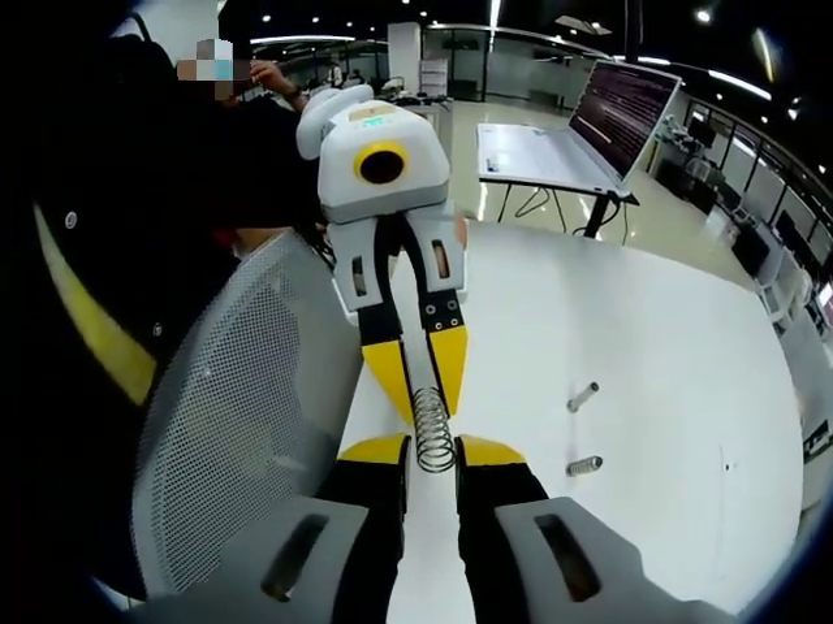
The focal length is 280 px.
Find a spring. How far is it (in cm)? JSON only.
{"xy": [435, 442], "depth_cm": 12.0}
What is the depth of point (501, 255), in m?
0.456
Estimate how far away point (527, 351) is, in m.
0.339
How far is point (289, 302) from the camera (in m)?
0.263
